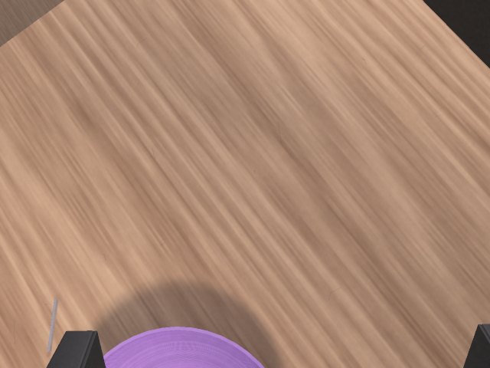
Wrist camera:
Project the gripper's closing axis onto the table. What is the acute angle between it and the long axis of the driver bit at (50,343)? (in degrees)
~86 deg
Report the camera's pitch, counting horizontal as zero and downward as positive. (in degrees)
~78 deg
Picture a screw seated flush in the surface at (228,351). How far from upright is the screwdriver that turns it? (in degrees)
~48 deg
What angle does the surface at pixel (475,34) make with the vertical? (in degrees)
~0 deg
